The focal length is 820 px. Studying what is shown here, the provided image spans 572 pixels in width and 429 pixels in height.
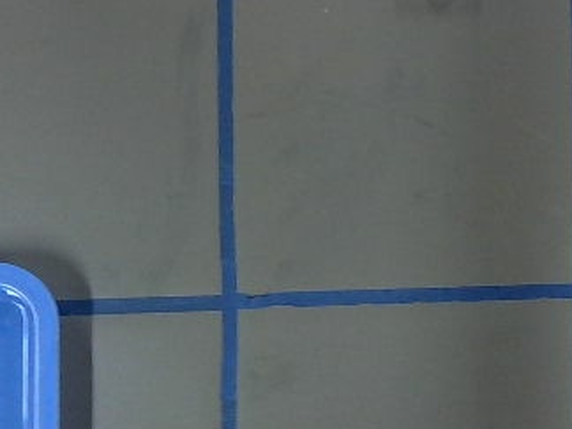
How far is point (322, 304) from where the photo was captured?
1.754 ft

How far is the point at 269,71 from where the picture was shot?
0.53 metres

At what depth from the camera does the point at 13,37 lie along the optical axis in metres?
0.52

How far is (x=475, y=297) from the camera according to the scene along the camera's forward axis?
1.778 feet

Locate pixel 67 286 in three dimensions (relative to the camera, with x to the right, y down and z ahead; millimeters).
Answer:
(-136, 45, 523)

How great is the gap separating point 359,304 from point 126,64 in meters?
0.21

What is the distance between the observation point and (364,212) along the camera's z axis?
1.759ft

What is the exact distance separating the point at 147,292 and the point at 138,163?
3.22 inches

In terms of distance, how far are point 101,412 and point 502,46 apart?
0.35 m

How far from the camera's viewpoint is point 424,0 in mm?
538

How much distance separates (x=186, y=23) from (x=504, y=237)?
25.1 cm

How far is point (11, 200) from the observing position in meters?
0.52

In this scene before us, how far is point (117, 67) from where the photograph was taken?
1.720 ft

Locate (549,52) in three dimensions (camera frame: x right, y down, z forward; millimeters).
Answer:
(178, -110, 544)

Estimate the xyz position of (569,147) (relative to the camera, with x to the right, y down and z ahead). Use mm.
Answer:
(192, -45, 546)

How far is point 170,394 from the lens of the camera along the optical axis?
1.732 feet

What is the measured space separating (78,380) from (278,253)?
0.15 meters

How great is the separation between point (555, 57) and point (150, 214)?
0.946ft
